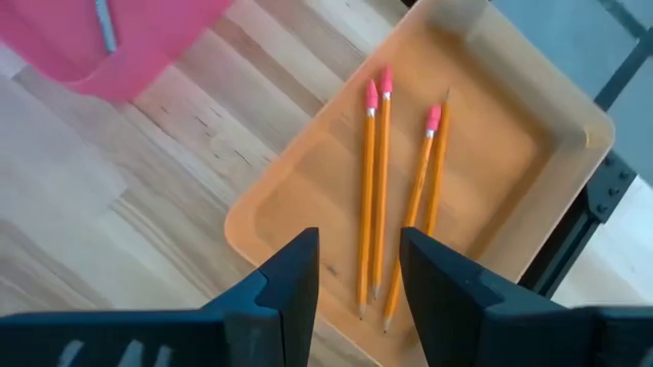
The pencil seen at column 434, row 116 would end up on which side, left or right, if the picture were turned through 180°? left
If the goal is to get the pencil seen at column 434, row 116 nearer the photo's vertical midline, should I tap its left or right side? right
